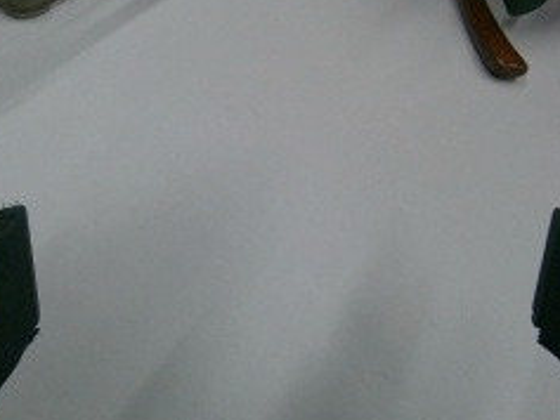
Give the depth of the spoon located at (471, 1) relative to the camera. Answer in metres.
about 0.255 metres
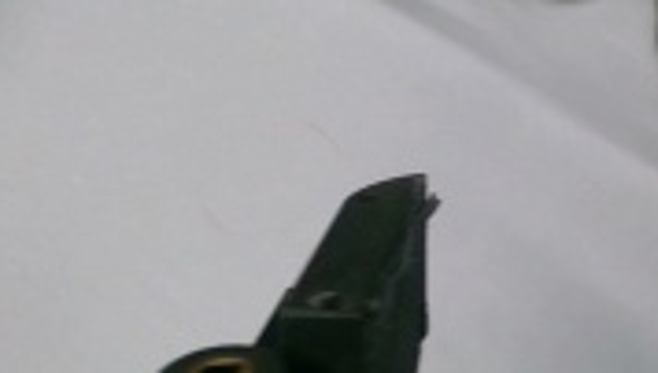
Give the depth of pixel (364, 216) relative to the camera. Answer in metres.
about 0.089 metres
